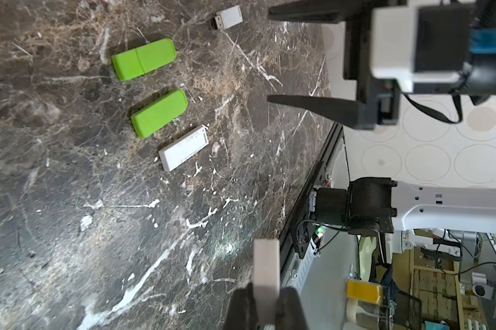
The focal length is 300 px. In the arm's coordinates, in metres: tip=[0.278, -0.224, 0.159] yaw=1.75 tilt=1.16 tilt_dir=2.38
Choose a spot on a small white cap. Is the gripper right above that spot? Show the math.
Small white cap: at (266, 264)
Going straight down, the gripper lands at: (25, 246)
Offset right in the picture ≈ -0.005 m, ignoring height (the point only appears right of the landing spot because of the viewpoint)
Offset up in the picture ≈ 0.013 m, ignoring height (the point only appears below the landing spot because of the viewpoint)
Picture right, in the arm's axes = (cos(yaw), sin(yaw)) = (cos(1.75), sin(1.75)) = (-0.178, 0.984)
Picture up, in the arm's axes = (-sin(yaw), cos(yaw)) = (-0.984, -0.178)
Move = offset right × picture right + offset up × picture up = -0.005 × (-0.178, 0.984) + 0.013 × (-0.984, -0.178) = (-0.012, -0.007) m
Target = tip + move = (0.278, -0.224) + (-0.012, -0.007) = (0.266, -0.231) m
Distance to move = √((-0.012)² + (-0.007)²) = 0.014 m
Lined up (within 0.02 m)? 0.014 < 0.02, so yes
